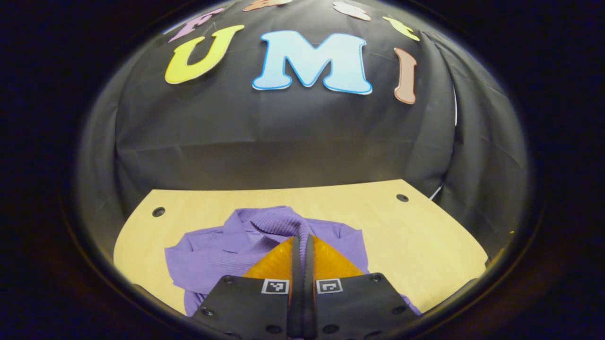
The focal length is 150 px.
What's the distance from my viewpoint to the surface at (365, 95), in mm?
About 423 mm.
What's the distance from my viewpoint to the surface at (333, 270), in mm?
About 79 mm.
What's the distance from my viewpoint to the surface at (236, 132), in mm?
About 439 mm.
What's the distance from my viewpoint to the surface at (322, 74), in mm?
About 373 mm.
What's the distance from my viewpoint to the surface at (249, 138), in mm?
About 452 mm.
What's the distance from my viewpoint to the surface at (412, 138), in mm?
About 534 mm.
